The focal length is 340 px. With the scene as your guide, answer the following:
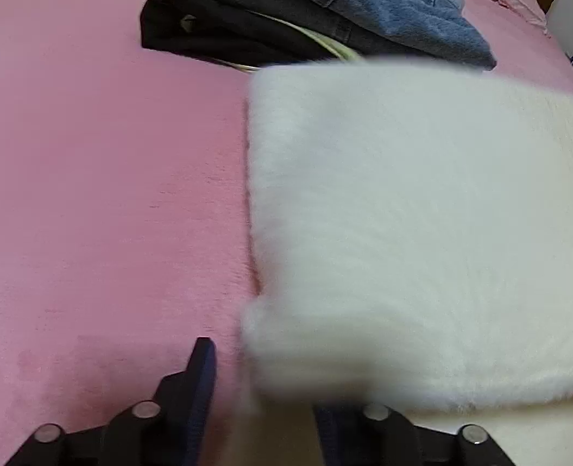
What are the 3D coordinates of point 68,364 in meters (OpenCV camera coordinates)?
(-0.093, 0.055, 0.112)

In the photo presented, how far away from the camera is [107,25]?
24.2cm

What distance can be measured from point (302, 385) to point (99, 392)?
8.4 centimetres

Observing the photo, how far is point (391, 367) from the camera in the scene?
0.362 ft

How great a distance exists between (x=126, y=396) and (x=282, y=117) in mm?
156

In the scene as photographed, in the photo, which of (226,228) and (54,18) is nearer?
(226,228)

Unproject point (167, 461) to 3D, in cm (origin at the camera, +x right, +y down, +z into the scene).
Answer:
(-2.7, 5.3, 6.1)

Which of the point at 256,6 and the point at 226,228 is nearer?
the point at 226,228

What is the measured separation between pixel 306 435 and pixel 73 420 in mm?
100

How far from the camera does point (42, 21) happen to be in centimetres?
24.2

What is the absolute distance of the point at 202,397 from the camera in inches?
3.39

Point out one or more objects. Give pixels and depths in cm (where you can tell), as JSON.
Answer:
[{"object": "white fluffy garment", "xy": [448, 249]}, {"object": "pink bed", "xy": [13, 222], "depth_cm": 13.6}, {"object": "black garment", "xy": [203, 26], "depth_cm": 21.6}]

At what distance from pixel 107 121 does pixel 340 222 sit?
0.15 meters

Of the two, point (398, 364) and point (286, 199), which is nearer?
point (398, 364)

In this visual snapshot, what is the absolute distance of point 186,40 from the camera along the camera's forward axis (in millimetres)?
223

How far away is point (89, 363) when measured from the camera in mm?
116

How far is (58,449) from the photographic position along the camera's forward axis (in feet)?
0.17

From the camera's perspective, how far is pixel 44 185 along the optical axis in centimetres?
15.0
